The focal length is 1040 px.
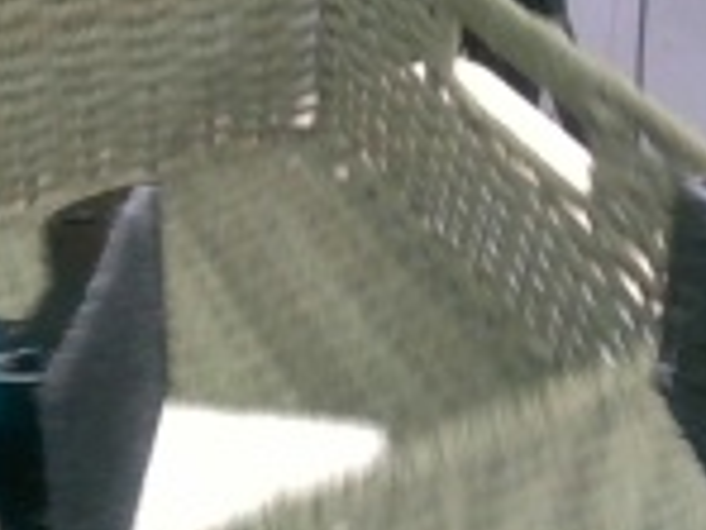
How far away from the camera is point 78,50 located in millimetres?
387

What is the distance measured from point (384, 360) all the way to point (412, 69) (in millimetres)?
109

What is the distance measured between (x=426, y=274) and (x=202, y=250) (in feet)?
0.286

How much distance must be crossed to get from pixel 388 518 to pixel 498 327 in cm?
18.6

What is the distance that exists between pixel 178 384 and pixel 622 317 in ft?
0.482

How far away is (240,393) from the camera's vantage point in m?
0.350

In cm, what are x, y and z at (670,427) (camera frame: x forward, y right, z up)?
(23.3, 7.0, -3.6)

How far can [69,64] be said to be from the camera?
0.389 meters

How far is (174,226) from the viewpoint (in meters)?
0.412

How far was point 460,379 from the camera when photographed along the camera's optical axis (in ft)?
1.177

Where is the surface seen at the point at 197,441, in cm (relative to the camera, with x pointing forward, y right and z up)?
(32.2, -4.8, -5.4)

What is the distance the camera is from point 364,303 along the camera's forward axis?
1.262ft

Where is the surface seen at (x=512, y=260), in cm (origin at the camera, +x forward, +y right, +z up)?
(36.4, 5.5, 0.2)

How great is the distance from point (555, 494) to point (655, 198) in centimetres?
10.3

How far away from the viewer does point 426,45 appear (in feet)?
1.222

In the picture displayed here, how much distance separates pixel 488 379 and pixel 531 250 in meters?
0.046

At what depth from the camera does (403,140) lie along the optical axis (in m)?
0.409

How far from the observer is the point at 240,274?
15.49 inches
